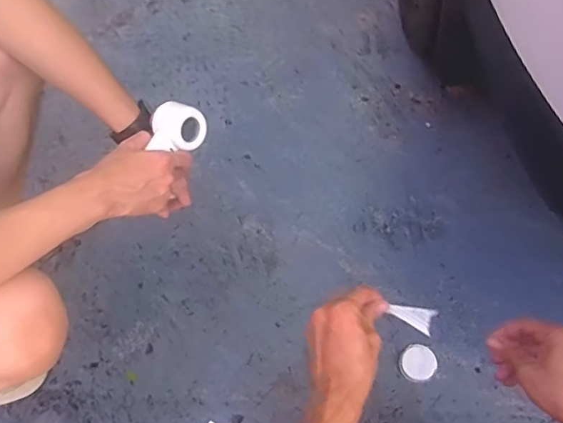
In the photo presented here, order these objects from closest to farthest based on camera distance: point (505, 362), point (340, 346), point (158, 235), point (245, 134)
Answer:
1. point (340, 346)
2. point (505, 362)
3. point (158, 235)
4. point (245, 134)

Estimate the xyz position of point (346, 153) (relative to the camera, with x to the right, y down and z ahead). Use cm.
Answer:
(14.0, -12.2, 108.1)

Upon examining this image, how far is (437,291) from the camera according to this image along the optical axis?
3.027 ft

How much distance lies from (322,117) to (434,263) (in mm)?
418

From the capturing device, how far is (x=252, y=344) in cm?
89.7

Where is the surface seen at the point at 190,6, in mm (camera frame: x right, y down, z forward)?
(-232, -528, 1363)

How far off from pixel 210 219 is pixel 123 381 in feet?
1.115

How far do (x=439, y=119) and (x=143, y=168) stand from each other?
2.423ft

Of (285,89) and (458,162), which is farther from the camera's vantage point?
(285,89)

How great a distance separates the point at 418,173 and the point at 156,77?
649mm

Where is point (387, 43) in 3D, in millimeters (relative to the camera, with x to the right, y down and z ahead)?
(264, -412, 1252)

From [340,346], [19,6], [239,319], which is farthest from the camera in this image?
[239,319]

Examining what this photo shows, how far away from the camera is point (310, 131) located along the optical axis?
1119 millimetres

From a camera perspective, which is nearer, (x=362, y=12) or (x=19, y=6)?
(x=19, y=6)

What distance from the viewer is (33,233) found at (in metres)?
0.538

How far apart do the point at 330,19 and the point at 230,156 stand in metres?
0.483

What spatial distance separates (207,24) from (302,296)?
2.531 feet

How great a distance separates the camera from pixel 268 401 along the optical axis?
0.845m

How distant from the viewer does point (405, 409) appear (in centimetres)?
82.4

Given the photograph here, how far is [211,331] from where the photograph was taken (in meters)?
0.915

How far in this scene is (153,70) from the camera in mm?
1244

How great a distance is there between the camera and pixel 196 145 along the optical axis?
0.693 meters

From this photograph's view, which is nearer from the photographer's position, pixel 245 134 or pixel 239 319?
pixel 239 319
